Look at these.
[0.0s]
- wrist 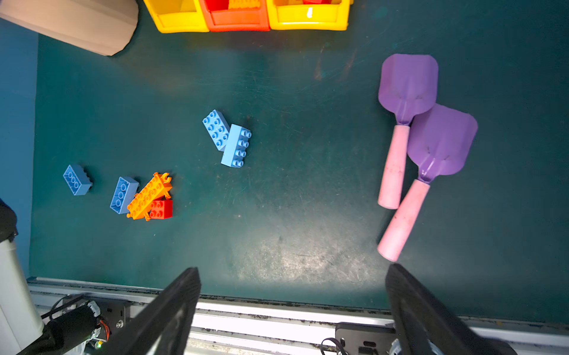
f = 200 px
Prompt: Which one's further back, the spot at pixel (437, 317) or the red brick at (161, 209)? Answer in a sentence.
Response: Seen from the camera, of the spot at pixel (437, 317) and the red brick at (161, 209) the further one is the red brick at (161, 209).

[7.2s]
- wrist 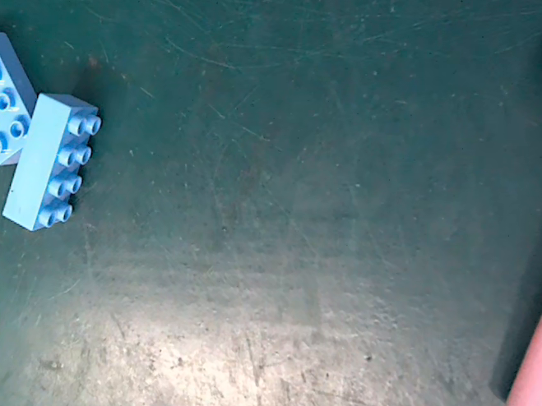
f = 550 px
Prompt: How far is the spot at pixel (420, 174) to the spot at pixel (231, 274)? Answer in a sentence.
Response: The distance of the spot at pixel (420, 174) from the spot at pixel (231, 274) is about 3.9 inches.

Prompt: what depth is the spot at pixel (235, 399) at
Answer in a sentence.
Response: The estimated depth of the spot at pixel (235, 399) from the camera is 11.6 inches.

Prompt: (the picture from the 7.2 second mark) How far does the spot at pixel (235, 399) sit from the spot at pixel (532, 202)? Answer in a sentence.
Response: As the crow flies, the spot at pixel (532, 202) to the spot at pixel (235, 399) is 6.4 inches.

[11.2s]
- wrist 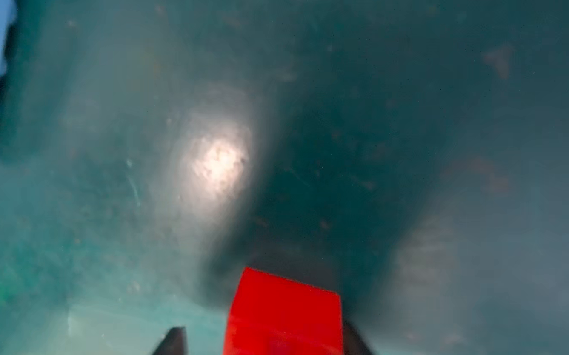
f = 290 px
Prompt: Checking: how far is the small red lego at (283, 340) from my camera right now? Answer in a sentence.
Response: The z-distance from the camera to the small red lego at (283, 340) is 3.1 inches.

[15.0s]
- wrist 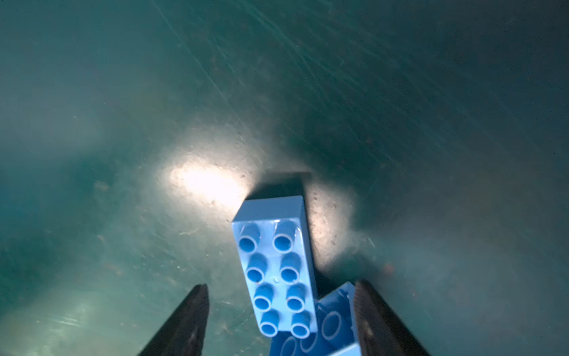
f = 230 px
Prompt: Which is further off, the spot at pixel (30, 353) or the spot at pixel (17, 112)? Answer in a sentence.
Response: Of the spot at pixel (30, 353) and the spot at pixel (17, 112), the one with the larger depth is the spot at pixel (30, 353).

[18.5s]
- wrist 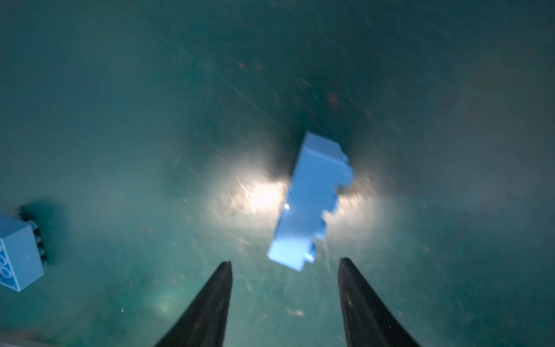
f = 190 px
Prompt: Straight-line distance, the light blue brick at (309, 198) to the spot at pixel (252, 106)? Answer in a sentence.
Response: The real-world distance between the light blue brick at (309, 198) and the spot at pixel (252, 106) is approximately 2.4 inches.

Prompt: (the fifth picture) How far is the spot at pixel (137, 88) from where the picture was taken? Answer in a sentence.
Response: In camera coordinates, the spot at pixel (137, 88) has a depth of 4.9 inches.

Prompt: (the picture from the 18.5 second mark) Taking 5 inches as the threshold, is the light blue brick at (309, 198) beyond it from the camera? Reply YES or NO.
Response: NO

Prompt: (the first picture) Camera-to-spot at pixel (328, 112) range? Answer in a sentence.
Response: The range from the camera to the spot at pixel (328, 112) is 12.3 inches.

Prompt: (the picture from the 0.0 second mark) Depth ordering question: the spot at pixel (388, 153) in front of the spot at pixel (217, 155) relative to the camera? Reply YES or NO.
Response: YES

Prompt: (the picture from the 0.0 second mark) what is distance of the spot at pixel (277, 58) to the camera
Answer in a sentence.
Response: The spot at pixel (277, 58) has a depth from the camera of 13.5 inches.

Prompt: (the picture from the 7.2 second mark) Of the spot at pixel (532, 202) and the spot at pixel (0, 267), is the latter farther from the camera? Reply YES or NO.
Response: YES

